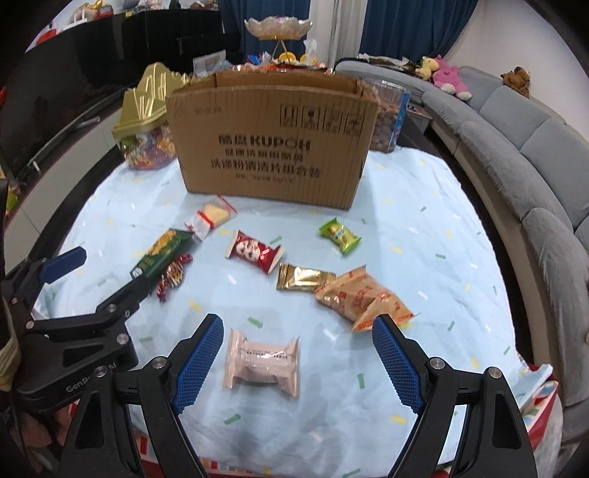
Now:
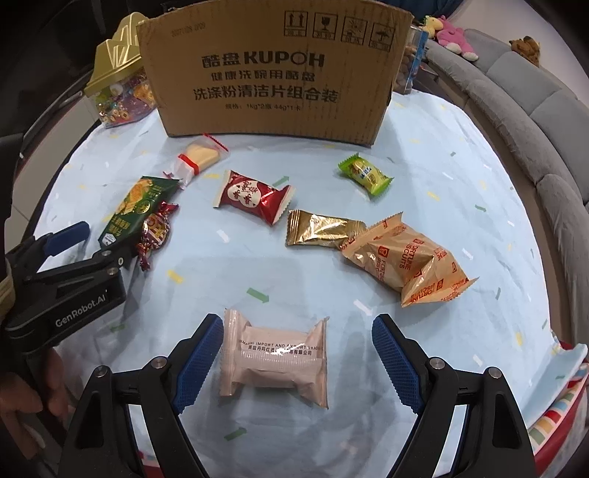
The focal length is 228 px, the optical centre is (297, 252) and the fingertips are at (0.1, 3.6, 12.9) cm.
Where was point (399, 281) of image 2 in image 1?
[355, 315]
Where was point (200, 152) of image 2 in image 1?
[215, 211]
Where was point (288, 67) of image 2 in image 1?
[283, 150]
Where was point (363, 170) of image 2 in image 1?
[337, 232]
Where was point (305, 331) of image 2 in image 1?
[285, 345]
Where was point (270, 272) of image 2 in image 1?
[264, 306]
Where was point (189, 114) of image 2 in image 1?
[205, 177]
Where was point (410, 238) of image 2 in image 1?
[364, 285]
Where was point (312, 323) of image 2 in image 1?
[291, 342]
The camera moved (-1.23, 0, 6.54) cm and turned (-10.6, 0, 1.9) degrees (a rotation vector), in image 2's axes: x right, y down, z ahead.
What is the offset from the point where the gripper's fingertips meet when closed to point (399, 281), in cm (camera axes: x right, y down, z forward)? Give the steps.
In image 1: (355, 315)
Lens distortion: too large to triangulate
Depth ≈ 12.8 cm
Right of the camera ≈ 6.2 cm
Down from the camera ≈ 1.7 cm
Offset = (right, down, depth) - fingertips = (6.2, 1.7, 12.8) - (0.1, 3.6, 12.9) = (6.1, -1.9, -0.1) cm
Is that point where the fingertips would close? no
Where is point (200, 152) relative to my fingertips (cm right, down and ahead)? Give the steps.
In image 1: (215, 211)
Lens distortion: too large to triangulate
Depth ≈ 18.6 cm
Right of the camera ≈ -9.3 cm
Down from the camera ≈ -9.6 cm
Offset = (right, down, depth) - fingertips = (-9.3, -9.6, 18.6) - (0.1, 3.6, 12.9) = (-9.4, -13.2, 5.7) cm
Is that point where the fingertips would close? no
